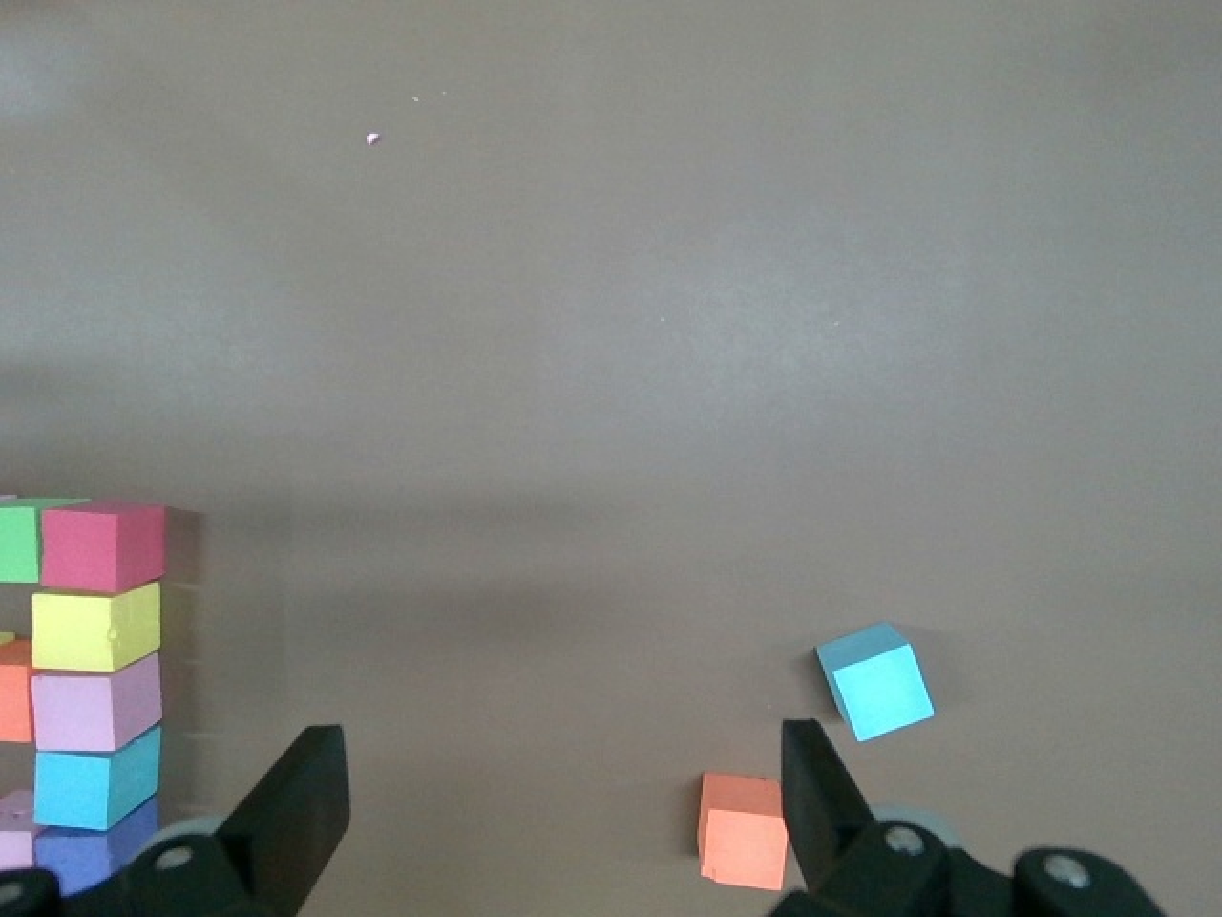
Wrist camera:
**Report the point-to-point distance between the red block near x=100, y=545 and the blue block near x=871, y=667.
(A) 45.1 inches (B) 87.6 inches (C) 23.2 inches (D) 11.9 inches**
(C)

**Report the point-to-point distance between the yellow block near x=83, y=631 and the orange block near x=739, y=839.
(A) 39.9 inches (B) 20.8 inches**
(B)

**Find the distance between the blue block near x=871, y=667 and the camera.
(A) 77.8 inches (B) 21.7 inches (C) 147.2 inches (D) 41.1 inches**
(B)

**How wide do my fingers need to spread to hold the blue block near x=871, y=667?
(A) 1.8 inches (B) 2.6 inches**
(B)

